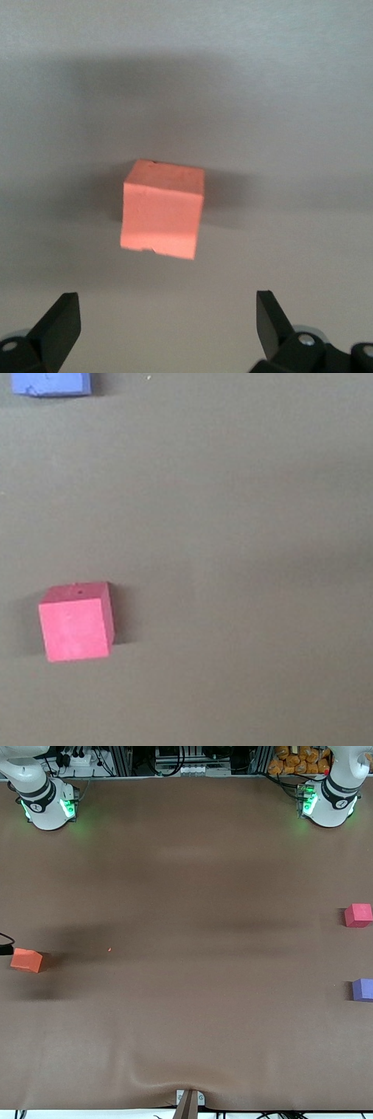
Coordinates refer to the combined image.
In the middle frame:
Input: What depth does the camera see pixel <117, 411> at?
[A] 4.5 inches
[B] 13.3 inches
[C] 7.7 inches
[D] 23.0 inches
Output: D
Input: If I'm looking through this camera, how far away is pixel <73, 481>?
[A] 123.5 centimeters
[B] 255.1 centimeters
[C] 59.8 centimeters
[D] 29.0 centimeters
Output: C
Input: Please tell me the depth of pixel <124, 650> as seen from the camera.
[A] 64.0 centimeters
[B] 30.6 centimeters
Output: A
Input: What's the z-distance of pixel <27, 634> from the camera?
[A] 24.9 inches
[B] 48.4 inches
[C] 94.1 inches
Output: A
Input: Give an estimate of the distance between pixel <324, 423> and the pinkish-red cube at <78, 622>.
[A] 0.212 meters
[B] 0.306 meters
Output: B
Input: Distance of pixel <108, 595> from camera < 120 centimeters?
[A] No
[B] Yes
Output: B
